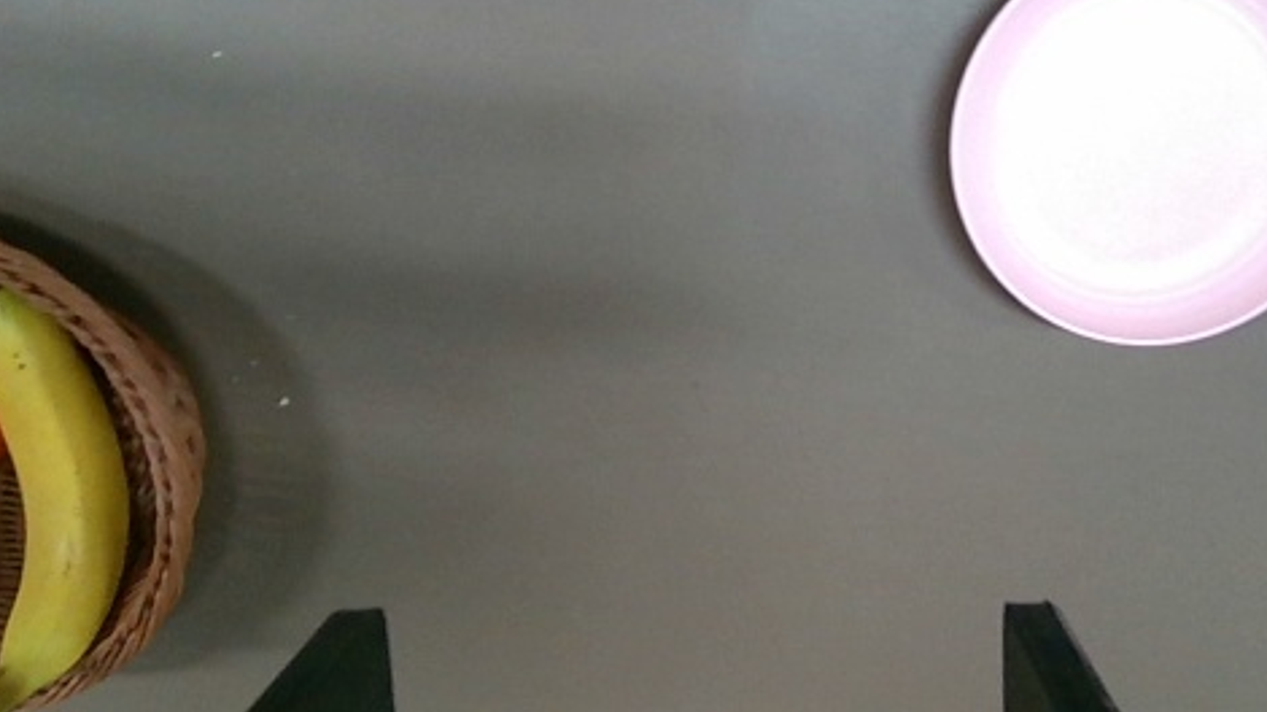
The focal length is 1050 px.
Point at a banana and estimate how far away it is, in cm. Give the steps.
Location: (44, 395)
Edges: (41, 687), (49, 315)
Size in pixels = sqrt((49 - 41)^2 + (687 - 315)^2) = 372 px
True size ≈ 17.2 cm
Depth = focal length * true size / size in pixels = 1050 * 17.2 / 372 = 48.5 cm
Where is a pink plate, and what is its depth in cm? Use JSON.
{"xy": [1165, 103], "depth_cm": 50.0}
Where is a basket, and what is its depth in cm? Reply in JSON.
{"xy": [152, 435], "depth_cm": 47.3}
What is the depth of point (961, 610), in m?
0.563
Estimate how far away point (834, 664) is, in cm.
57.0
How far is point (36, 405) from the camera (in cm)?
48.1
